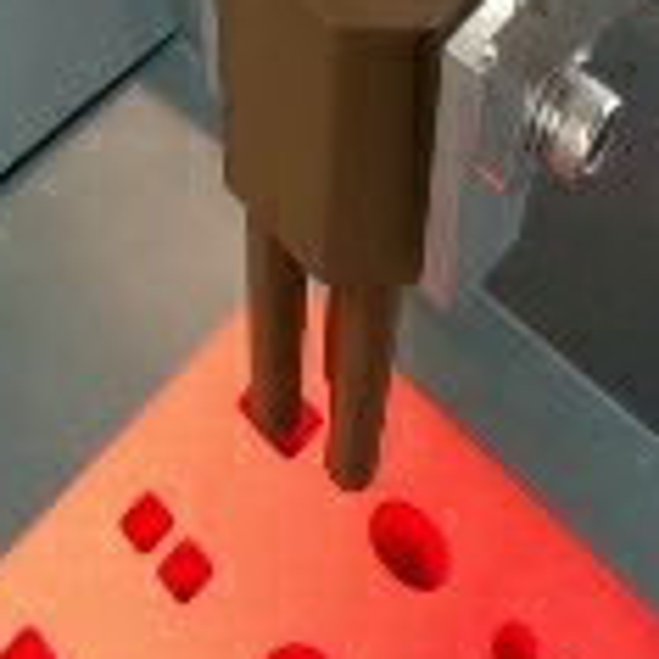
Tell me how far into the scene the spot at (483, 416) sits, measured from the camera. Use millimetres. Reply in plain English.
That's 454 mm.

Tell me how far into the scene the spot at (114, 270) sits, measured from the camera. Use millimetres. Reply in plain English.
That's 493 mm.

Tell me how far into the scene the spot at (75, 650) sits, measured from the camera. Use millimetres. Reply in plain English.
That's 340 mm.

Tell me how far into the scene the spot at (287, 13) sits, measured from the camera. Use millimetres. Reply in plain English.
That's 120 mm.

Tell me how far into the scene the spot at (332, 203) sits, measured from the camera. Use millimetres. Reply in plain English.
That's 131 mm.

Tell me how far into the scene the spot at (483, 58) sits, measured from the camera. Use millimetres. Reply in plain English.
That's 108 mm.

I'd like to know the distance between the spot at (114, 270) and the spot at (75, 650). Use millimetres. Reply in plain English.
About 196 mm, straight-line.

